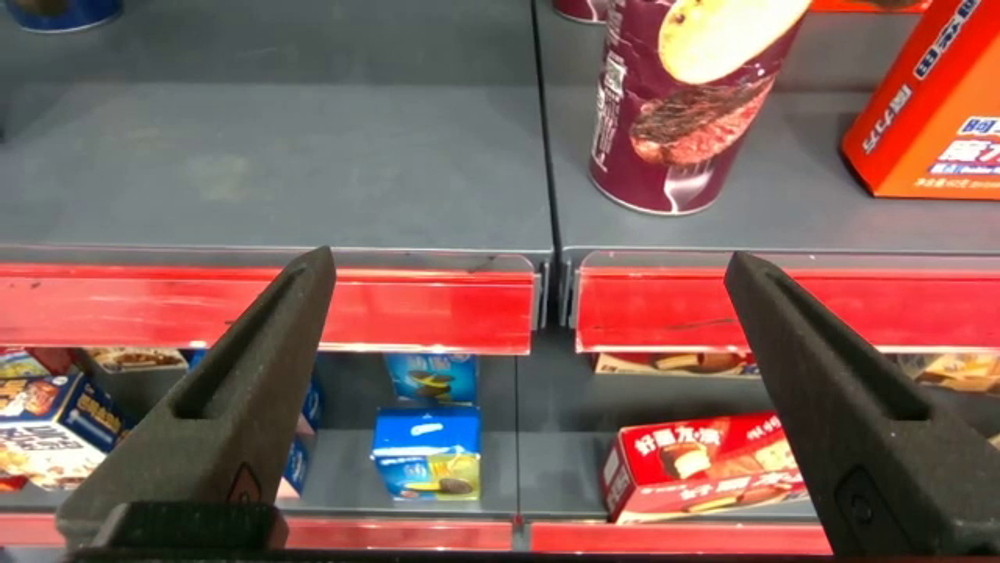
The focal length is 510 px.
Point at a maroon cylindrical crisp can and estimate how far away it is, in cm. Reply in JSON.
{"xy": [696, 52], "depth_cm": 17.8}
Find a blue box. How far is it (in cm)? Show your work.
Pixel: (425, 444)
Edges: (372, 453), (478, 453)
Size in pixels = 478 - 372 = 106 px
True size ≈ 9.3 cm
Distance = focal length · true size / size in pixels = 510 · 9.3 / 106 = 44.7 cm
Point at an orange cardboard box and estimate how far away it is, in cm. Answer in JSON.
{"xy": [922, 139], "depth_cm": 21.2}
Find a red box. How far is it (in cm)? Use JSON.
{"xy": [689, 468], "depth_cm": 45.8}
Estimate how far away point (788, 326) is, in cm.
9.7
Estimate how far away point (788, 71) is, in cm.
31.3
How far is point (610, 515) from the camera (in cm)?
52.7
